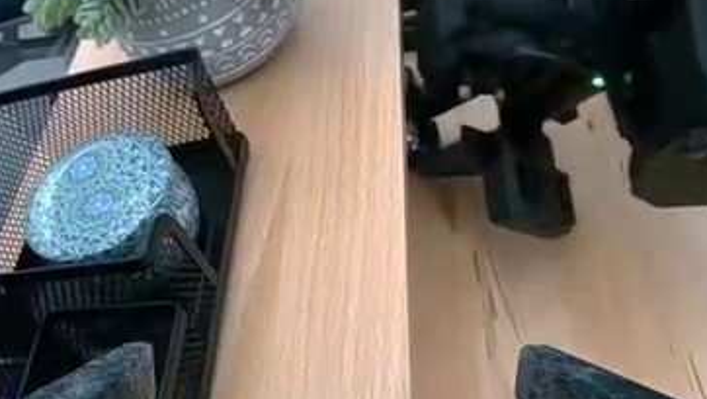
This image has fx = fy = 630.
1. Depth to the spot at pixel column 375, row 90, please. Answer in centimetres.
29.1 cm
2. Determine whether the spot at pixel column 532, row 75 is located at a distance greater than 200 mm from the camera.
yes
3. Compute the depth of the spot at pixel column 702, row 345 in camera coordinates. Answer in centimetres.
33.4 cm
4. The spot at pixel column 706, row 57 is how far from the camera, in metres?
0.252 m
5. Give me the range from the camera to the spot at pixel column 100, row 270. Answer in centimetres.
18.7 cm
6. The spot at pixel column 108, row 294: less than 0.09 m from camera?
no
